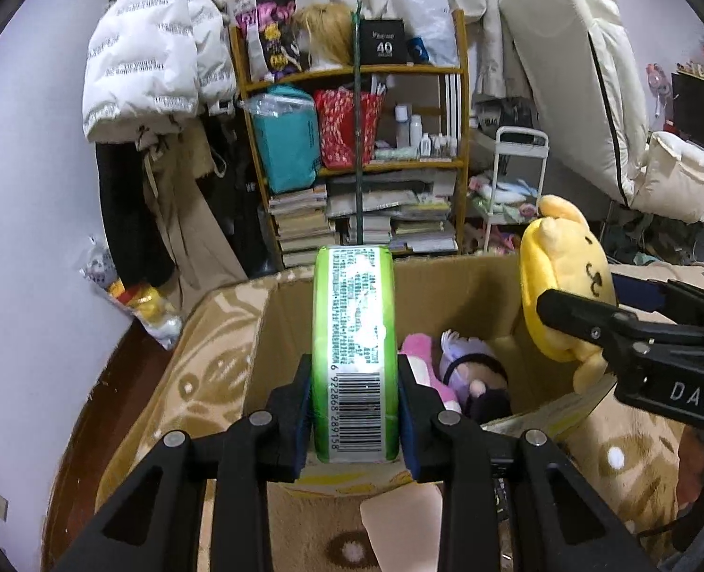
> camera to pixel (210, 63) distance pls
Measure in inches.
Roughly 20.3 in
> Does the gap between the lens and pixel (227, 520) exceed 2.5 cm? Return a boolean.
True
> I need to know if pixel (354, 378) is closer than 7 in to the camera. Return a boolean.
True
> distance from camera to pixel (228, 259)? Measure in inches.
Roughly 36.2 in
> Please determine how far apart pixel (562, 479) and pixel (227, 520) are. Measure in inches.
Roughly 3.0 in
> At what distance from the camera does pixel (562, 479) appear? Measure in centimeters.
Roughly 4.5 cm
